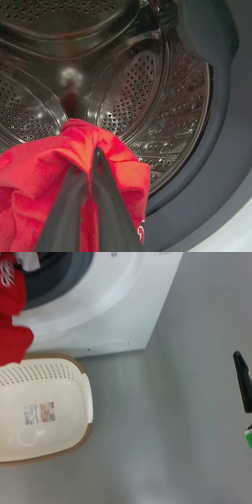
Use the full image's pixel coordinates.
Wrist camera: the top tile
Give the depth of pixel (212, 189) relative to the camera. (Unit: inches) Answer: 7.5 in
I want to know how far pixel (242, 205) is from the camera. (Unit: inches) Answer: 6.7 in
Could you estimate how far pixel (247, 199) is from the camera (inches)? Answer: 6.6 in
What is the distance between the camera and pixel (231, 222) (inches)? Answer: 6.9 in
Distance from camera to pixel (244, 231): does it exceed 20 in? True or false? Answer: false
